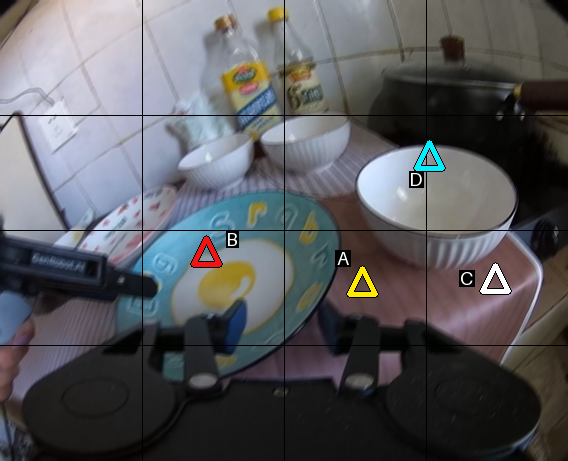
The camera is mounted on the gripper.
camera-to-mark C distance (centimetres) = 14.3
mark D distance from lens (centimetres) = 18.7
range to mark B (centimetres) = 25.7
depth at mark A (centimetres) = 18.5
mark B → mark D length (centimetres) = 22.7
